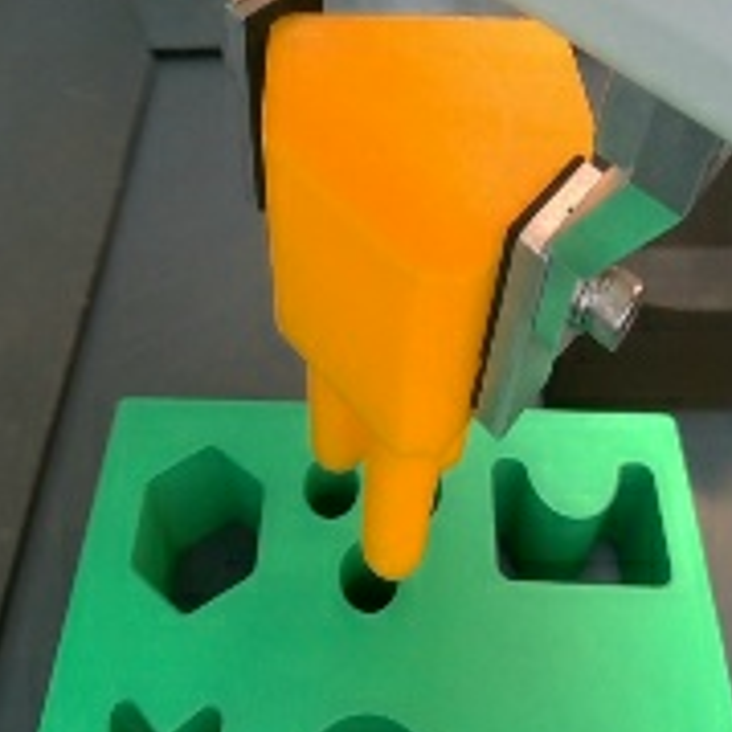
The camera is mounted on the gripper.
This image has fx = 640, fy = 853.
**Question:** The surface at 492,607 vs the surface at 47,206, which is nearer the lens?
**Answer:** The surface at 492,607

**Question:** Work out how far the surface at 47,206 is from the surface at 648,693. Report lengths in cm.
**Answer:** 33cm

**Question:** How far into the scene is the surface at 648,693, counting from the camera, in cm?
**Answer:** 21cm

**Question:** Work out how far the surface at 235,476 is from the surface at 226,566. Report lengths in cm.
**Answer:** 4cm

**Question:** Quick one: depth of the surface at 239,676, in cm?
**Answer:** 21cm

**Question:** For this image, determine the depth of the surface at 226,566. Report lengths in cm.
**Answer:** 28cm

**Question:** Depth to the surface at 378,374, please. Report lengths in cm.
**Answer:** 13cm

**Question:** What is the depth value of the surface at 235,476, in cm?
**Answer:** 26cm

